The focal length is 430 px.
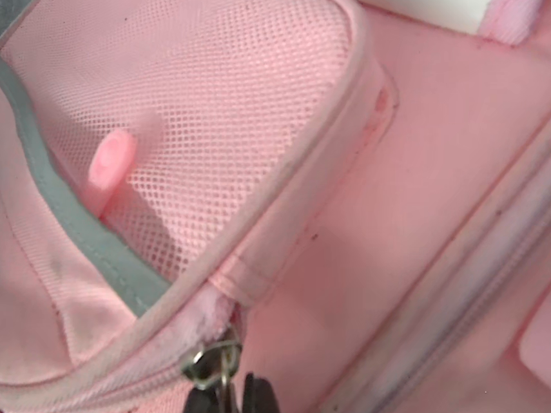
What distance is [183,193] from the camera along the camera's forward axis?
0.375 ft

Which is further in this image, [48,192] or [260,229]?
[48,192]

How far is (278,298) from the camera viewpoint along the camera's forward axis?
0.385ft

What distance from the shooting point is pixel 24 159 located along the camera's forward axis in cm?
14.6

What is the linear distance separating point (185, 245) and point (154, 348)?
0.024m

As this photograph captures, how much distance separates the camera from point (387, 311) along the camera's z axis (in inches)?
4.35

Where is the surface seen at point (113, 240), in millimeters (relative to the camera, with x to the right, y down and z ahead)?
(-45, 9, 118)

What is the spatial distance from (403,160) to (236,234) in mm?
45

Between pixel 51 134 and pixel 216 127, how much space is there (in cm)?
7.5

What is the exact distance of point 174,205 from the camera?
11.5 centimetres

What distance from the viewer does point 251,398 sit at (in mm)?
87

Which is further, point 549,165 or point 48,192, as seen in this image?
point 48,192

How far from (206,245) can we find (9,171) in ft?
0.312

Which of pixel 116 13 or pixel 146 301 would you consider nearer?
pixel 146 301

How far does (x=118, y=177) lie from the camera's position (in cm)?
12.3

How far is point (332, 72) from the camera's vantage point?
0.106 metres

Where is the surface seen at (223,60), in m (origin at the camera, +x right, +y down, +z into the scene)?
(-0.016, -0.041, 0.124)

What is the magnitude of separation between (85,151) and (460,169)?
110mm

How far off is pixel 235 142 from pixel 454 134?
0.053 meters

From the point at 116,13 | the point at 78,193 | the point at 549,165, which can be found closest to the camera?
the point at 549,165

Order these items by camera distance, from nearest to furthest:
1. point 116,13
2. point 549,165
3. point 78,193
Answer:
1. point 549,165
2. point 78,193
3. point 116,13

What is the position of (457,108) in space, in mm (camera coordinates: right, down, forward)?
(43, -23, 107)

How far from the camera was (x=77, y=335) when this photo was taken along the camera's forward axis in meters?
0.113
